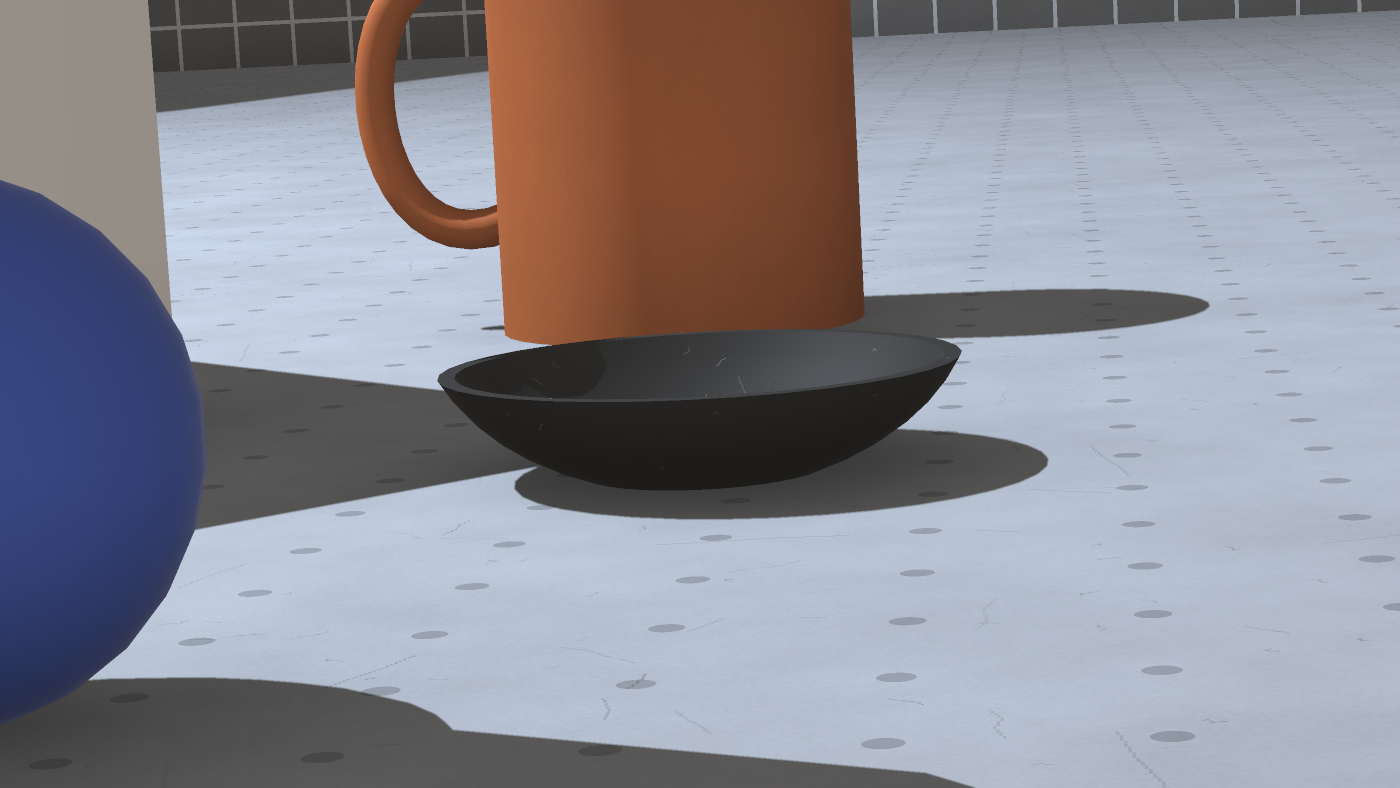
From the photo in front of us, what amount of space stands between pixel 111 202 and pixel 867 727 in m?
0.309

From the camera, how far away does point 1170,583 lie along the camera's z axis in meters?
0.446

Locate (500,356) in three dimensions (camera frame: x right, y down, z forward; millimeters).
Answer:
(-37, -7, 587)

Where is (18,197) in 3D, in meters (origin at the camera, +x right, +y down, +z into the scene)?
(-0.082, -0.024, 0.382)

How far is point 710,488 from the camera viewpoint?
1.783ft

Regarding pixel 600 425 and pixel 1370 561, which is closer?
pixel 1370 561

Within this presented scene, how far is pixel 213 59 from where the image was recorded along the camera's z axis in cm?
322.6

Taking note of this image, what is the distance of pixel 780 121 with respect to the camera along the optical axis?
0.748 meters

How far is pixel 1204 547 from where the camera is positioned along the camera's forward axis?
47.0 centimetres

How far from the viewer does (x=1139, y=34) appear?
2.785 m

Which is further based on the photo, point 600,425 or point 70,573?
point 600,425

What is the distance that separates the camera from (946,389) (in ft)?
2.132

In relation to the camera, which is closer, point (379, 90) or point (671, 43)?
point (671, 43)

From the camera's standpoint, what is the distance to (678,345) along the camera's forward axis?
1.984ft

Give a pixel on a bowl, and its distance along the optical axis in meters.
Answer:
(706,424), 0.520 meters

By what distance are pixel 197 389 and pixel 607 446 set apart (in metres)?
0.141

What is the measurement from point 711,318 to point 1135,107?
93.4cm

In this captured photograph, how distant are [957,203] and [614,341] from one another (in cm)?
51.8
